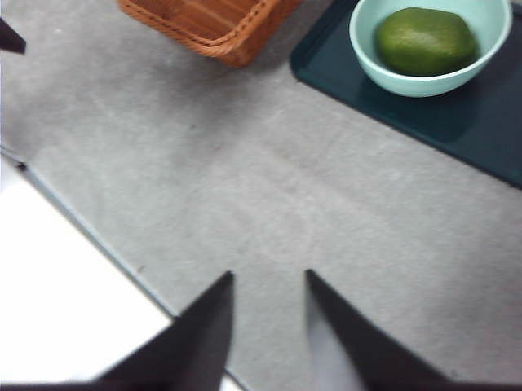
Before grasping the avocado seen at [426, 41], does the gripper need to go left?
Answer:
No.
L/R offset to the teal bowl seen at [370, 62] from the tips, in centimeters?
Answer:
Right by 8.4 centimeters.
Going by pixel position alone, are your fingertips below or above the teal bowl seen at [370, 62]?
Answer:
Below.
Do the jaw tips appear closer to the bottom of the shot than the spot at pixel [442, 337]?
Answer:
No.
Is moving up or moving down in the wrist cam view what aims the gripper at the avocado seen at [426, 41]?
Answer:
Up.
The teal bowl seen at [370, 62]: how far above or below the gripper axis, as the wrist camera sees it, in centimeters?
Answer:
Up by 6.4 centimeters.
